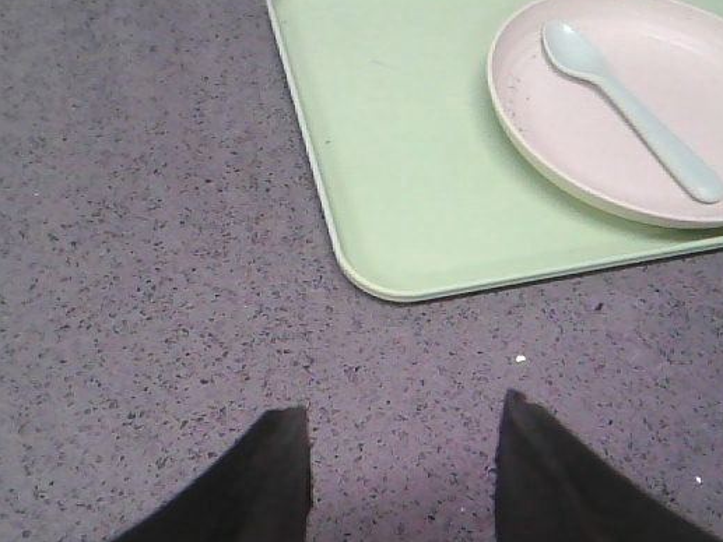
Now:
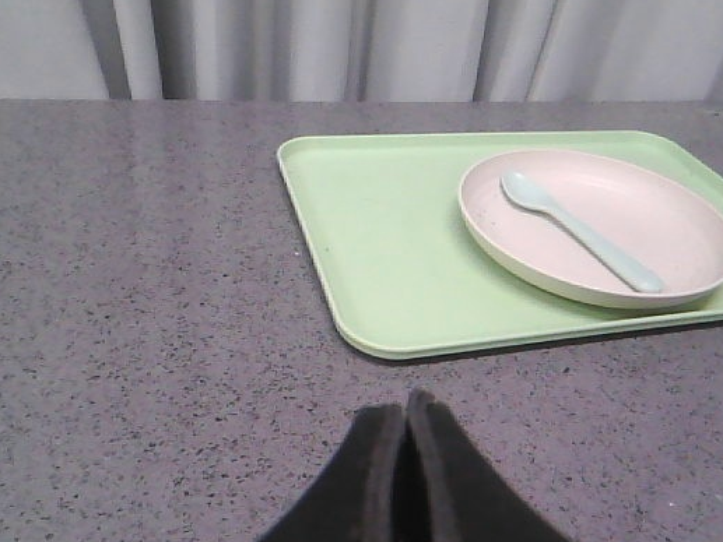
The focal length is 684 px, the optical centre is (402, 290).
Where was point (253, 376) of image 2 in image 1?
[242, 323]
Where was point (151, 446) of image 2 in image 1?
[131, 418]
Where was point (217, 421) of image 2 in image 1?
[202, 383]
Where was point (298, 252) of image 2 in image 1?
[293, 144]
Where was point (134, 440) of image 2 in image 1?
[112, 411]
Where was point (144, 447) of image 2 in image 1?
[123, 420]
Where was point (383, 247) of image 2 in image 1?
[395, 137]
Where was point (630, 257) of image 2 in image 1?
[689, 150]
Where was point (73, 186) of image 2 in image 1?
[23, 51]
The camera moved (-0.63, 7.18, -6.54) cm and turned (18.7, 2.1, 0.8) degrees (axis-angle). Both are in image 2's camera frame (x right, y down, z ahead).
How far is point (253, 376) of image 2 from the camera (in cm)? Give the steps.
Same point in image 1: (242, 323)
Lens distortion: small
With the camera's turn undone = (242, 323) rotated by (-18.7, -2.1, -0.8) degrees = (204, 563)
Disparity in y = 563 - 376 = 187 px
Pixels from centre = 563 - 290 = 273 px
Depth = (focal length × move down - pixels from centre × move ahead) / disparity = (684 × 7.18 - 273 × (-6.54)) / 187 = (4911.12 - (-1785.42)) / 187 = 6696.54 / 187 = 35.8 cm
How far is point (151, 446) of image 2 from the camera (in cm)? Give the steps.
Same point in image 1: (131, 418)
Lens distortion: small
With the camera's turn undone = (131, 418) rotated by (-18.7, -2.1, -0.8) degrees = (68, 683)
Disparity in y = 683 - 446 = 237 px
Pixels from centre = 683 - 290 = 393 px
Depth = (focal length × move down - pixels from centre × move ahead) / disparity = (684 × 7.18 - 393 × (-6.54)) / 237 = (4911.12 - (-2570.22)) / 237 = 7481.34 / 237 = 31.6 cm
